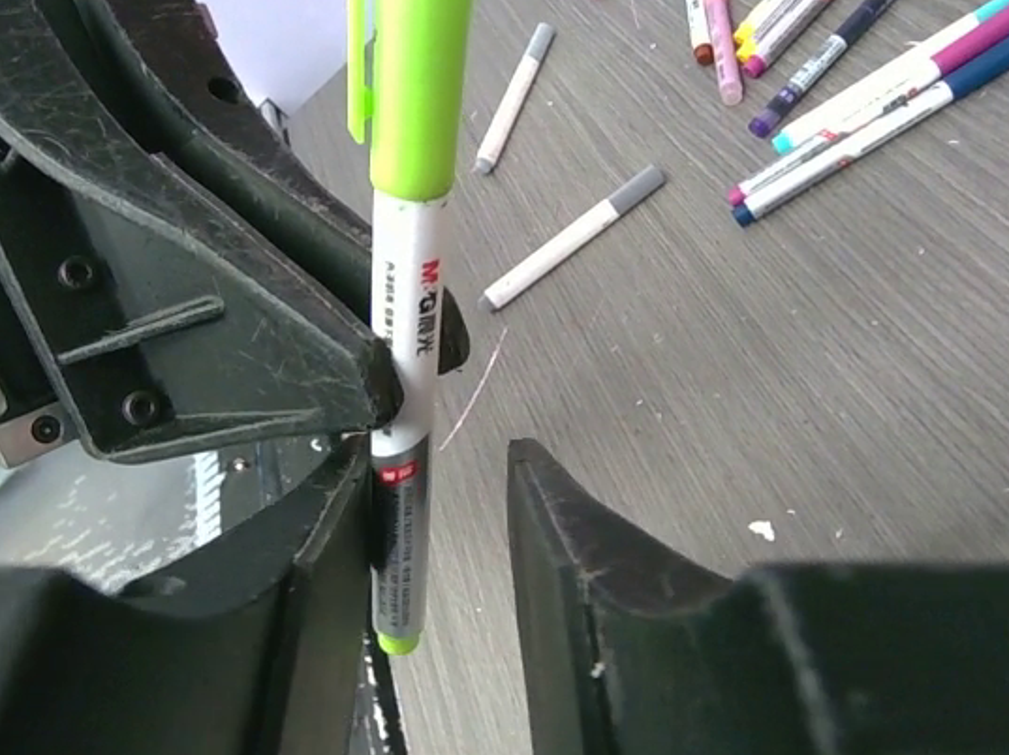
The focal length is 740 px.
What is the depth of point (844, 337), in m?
0.302
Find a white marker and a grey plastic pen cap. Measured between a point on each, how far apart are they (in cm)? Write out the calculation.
White marker: pixel (530, 62), depth ≈ 51.1 cm
Grey plastic pen cap: pixel (647, 181), depth ≈ 40.1 cm
Gap across the image ≈ 12.1 cm
Depth gap = 51.1 - 40.1 = 11.0 cm
Straight-line distance = √(gap across the image² + depth gap²) = √(12.1² + 11.0²) = 16.4 cm
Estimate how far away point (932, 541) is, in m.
0.253
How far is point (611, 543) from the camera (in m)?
0.089
